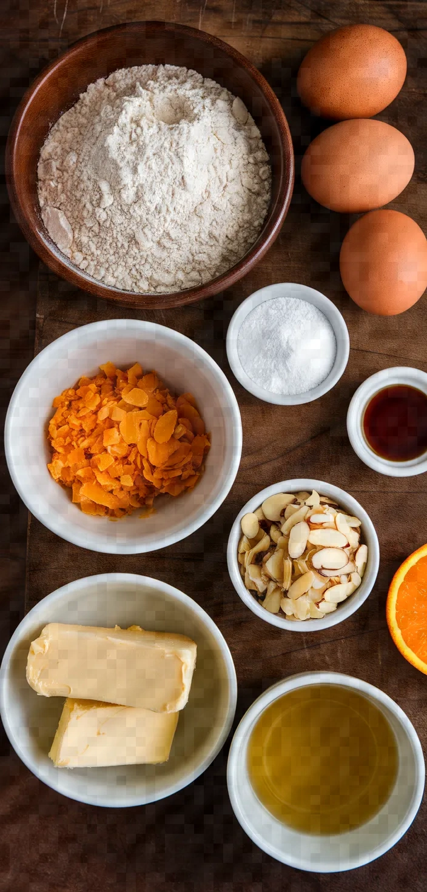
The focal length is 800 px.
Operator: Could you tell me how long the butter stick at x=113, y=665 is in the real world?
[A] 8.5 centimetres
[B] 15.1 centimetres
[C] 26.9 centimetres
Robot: A
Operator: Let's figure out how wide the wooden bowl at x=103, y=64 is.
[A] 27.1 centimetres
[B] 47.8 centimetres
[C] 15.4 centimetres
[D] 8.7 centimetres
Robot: C
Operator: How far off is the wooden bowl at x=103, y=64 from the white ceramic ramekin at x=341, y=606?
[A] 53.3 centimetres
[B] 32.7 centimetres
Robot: B
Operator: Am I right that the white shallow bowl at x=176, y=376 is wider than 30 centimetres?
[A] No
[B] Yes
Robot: A
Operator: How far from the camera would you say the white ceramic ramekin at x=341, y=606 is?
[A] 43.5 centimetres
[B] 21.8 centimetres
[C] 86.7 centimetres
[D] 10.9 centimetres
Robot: A
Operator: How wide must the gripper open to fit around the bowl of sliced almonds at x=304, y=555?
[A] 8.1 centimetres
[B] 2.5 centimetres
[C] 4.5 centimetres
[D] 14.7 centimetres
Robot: A
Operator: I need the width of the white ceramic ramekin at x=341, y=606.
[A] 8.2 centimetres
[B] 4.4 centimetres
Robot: A
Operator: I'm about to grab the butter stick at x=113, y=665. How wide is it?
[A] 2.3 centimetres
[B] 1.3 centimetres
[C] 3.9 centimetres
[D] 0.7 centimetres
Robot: C
